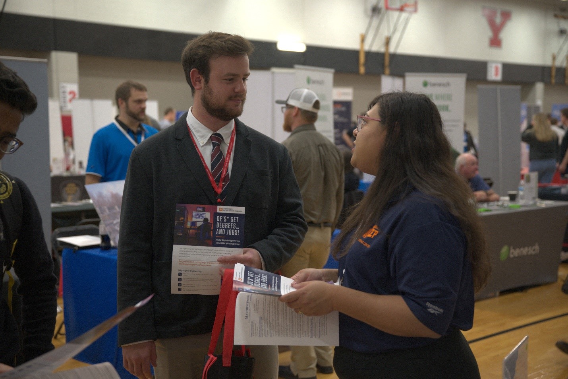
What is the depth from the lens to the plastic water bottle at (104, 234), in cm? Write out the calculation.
Edge pixels: (100, 220), (103, 249)
Real span across the view ~ 17.5 cm
Span in pixels = sqrt((103 - 100)**2 + (249 - 220)**2) = 29 px
Focal length ~ 530 px
Depth = focal length * real span / span in pixels = 530 * 17.5 / 29 = 319.8 cm
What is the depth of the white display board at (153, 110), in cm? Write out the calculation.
Edge pixels: (155, 100), (156, 120)
Real span across the view ~ 37.8 cm
Span in pixels = sqrt((156 - 155)**2 + (120 - 100)**2) = 20 px
Depth = focal length * real span / span in pixels = 530 * 37.8 / 20 = 1001.7 cm
